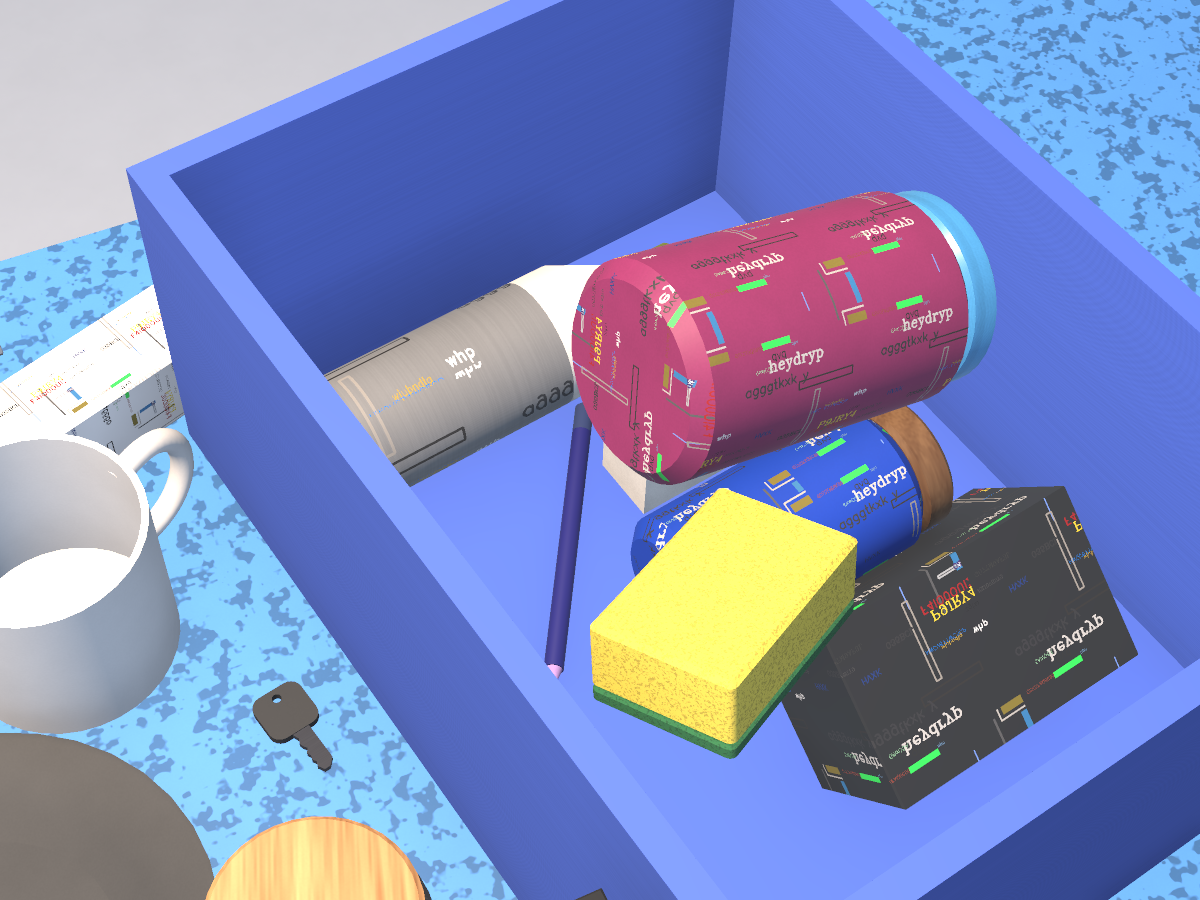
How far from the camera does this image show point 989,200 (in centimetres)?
79.6

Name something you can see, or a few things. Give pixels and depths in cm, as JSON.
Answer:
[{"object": "sponge", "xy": [723, 621], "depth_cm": 64.9}, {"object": "box", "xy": [959, 647], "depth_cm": 74.8}]

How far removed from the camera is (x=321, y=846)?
2.199 feet

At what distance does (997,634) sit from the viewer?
754 millimetres

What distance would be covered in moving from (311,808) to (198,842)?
0.05m

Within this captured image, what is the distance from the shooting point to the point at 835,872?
774 mm

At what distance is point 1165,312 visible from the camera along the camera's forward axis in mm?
735

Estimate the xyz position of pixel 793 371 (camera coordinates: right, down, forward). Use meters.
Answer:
(0.067, -0.027, 0.685)

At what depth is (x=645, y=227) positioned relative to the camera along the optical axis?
38.33 inches

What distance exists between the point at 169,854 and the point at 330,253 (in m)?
0.26

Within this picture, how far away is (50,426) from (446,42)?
236 mm

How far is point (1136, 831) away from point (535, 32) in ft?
1.30

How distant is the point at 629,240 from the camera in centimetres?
96.8

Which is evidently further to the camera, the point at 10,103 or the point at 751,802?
the point at 10,103

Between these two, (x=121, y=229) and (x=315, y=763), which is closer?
(x=315, y=763)

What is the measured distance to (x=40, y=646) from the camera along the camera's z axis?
2.462 ft

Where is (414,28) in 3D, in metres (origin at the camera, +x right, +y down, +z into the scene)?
(-0.190, -0.433, 2.033)
